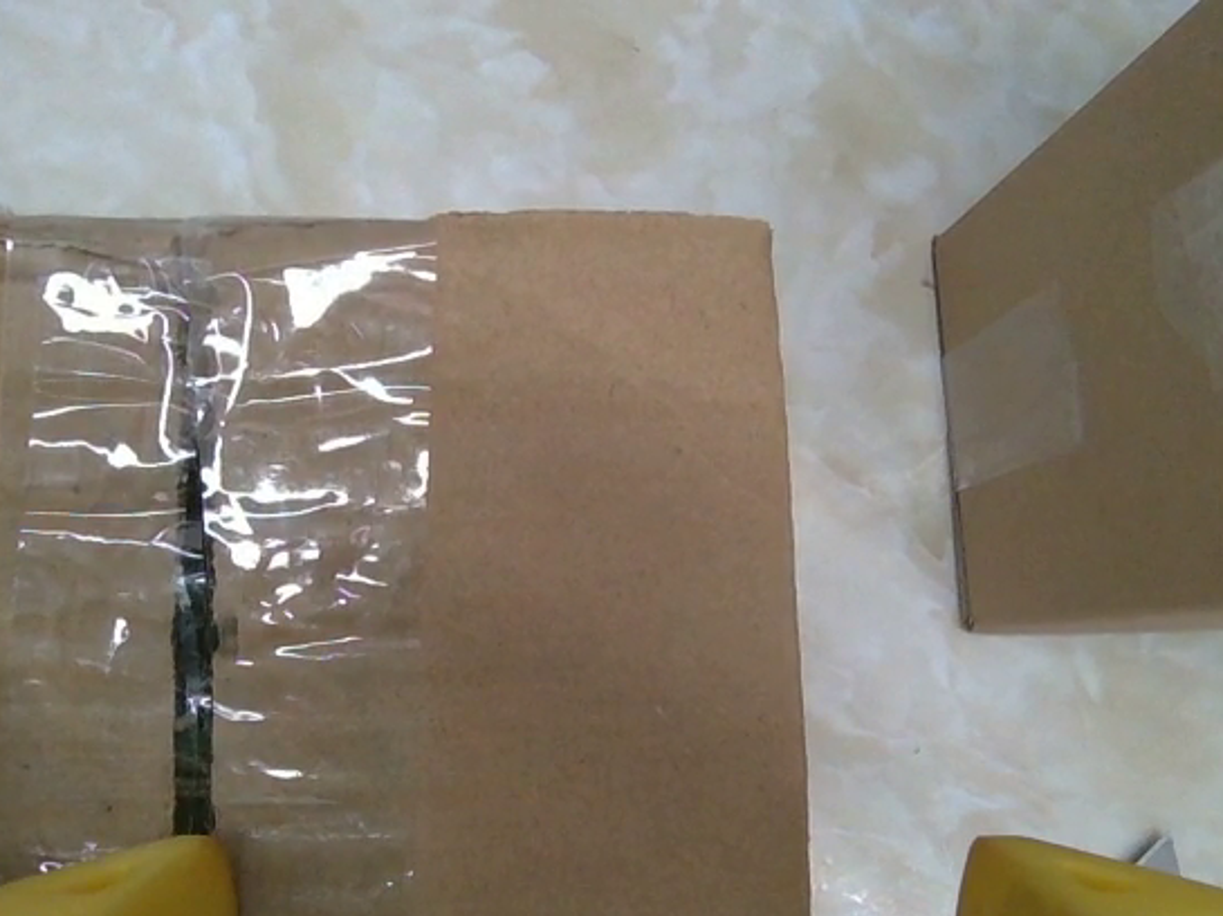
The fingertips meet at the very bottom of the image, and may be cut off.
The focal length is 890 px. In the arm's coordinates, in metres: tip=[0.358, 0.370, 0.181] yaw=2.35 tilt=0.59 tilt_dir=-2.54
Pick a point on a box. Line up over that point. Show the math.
Box: pixel (1125, 281)
Where the gripper would land: (593, 875)
Error right in the picture ≈ 0.135 m
Error up in the picture ≈ 0.111 m
Picture right, in the arm's axes = (cos(yaw), sin(yaw)) = (cos(2.35), sin(2.35)) = (-0.703, 0.711)
Picture up, in the arm's axes = (-sin(yaw), cos(yaw)) = (-0.711, -0.703)
Move = error right × picture right + error up × picture up = 0.135 × (-0.703, 0.711) + 0.111 × (-0.711, -0.703) = (-0.174, 0.018) m
Target = tip + move = (0.358, 0.370) + (-0.174, 0.018) = (0.184, 0.388) m
Distance to move = √((-0.174)² + 0.018²) = 0.175 m
Lined up to begin with (within 0.02 m)? 0.175 ≥ 0.02, so no
